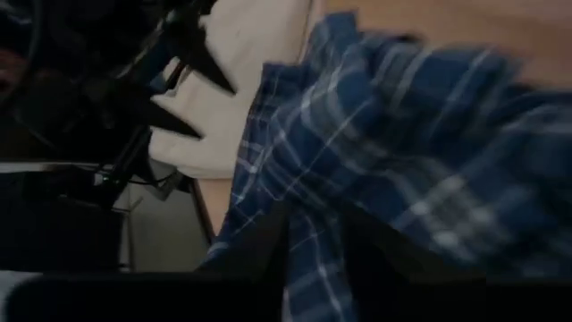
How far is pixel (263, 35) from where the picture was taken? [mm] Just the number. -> 344
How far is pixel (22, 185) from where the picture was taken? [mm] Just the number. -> 539
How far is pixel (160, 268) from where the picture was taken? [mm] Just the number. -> 1982
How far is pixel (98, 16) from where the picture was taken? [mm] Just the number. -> 207
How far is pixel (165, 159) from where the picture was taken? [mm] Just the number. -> 387
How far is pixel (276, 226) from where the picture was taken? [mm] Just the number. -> 81
